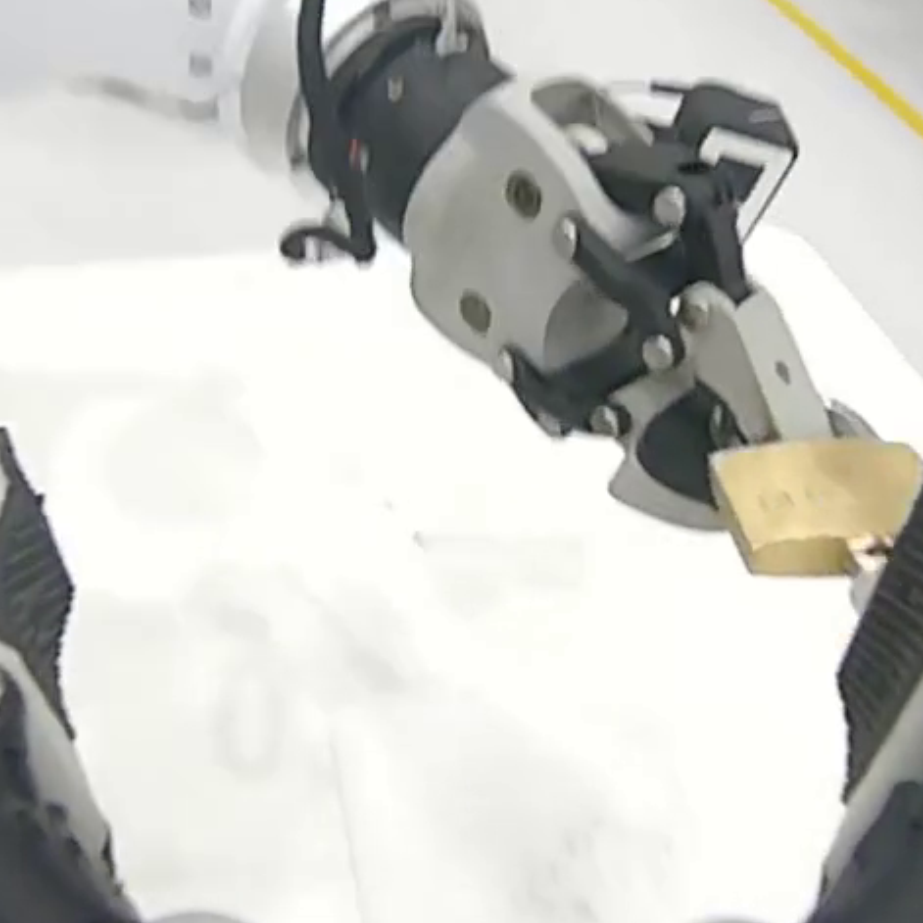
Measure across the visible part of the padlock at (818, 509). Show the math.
Real size ≈ 3.0 cm
Opposite edges: (818, 439), (818, 577)
Size in the image = 577 - 439 = 138 px
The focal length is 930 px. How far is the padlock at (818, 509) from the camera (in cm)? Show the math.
Depth = focal length · real size / size in the image = 930 · 3.0 / 138 = 20.2 cm
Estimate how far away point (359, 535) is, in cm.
44.1
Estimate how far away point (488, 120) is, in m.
0.22
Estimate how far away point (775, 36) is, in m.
2.84
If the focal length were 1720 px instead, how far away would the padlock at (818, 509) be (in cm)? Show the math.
Depth = focal length · real size / size in the image = 1720 · 3.0 / 138 = 37.4 cm
